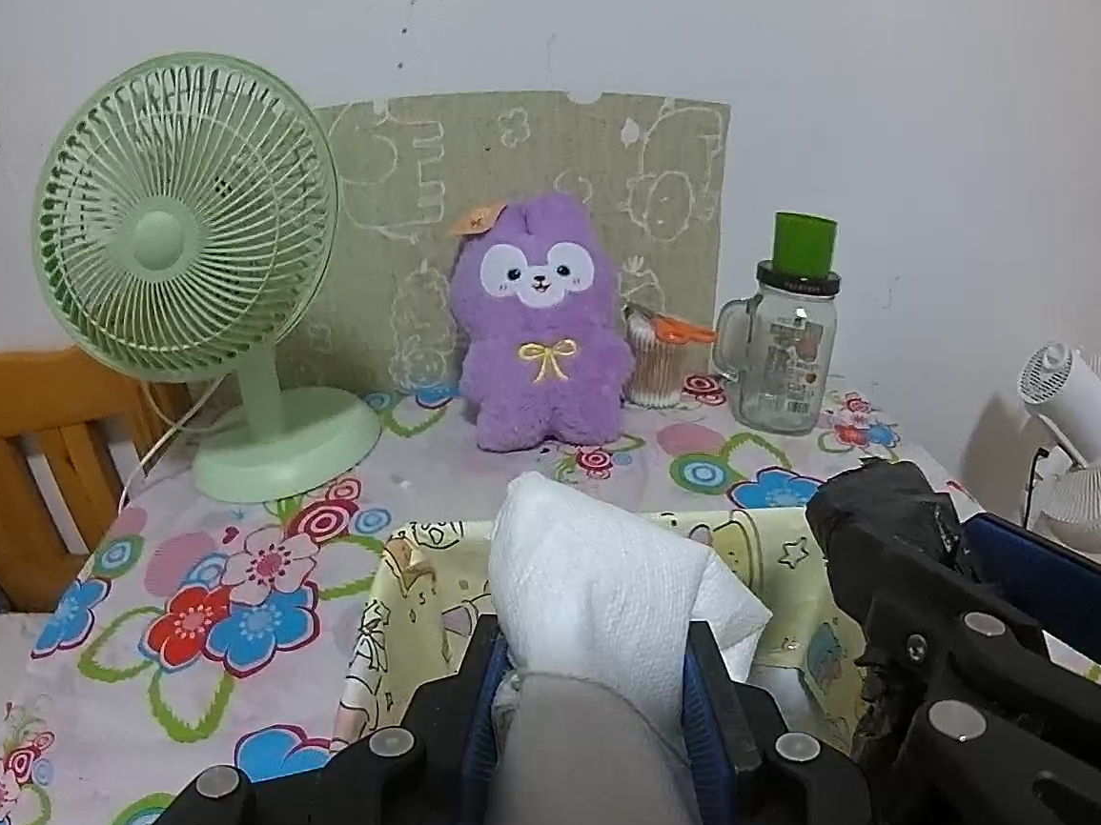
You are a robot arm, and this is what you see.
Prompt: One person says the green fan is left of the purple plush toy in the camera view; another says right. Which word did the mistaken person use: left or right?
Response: Right

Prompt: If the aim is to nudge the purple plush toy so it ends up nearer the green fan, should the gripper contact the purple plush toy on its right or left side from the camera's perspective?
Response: Right

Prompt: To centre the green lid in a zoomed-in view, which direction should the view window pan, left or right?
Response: Right

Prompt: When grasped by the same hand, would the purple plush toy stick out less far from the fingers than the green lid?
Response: No

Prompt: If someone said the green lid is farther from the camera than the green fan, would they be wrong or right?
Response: Right

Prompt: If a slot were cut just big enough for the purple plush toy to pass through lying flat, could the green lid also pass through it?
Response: Yes

